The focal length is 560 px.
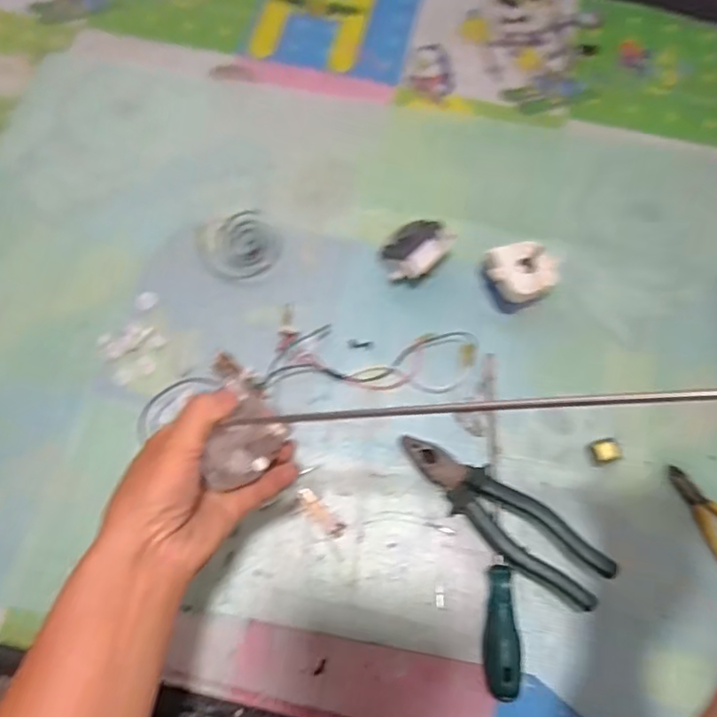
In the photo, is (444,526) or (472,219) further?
(472,219)

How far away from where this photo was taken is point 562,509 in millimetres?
495

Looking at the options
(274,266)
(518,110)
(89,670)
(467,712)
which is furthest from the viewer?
(518,110)

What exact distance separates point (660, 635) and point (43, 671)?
0.449 meters

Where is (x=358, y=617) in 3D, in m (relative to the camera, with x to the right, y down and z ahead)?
(0.000, 0.212, 0.460)

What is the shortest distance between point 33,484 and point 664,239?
66.2cm

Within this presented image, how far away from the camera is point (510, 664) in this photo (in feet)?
1.405

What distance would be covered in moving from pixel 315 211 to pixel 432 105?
0.203 m

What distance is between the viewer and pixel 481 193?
2.020ft

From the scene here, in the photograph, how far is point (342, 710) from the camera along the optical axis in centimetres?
43.8

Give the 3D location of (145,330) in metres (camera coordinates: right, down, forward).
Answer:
(-0.208, -0.028, 0.550)

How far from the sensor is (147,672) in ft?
0.953

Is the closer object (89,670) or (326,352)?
(89,670)

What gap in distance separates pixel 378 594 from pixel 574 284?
36.1 centimetres

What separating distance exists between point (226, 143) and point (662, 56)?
0.535 m

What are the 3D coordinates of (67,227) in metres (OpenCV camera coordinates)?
(-0.303, -0.137, 0.585)

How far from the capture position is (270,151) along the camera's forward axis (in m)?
0.635

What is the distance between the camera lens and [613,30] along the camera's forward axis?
700mm

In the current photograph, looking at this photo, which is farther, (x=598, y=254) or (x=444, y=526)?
(x=598, y=254)

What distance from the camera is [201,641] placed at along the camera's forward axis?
45.4 cm

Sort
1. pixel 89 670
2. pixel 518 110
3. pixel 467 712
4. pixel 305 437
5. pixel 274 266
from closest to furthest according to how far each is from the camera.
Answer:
pixel 89 670 → pixel 467 712 → pixel 305 437 → pixel 274 266 → pixel 518 110

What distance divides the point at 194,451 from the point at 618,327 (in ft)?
1.408

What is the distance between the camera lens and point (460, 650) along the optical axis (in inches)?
17.85
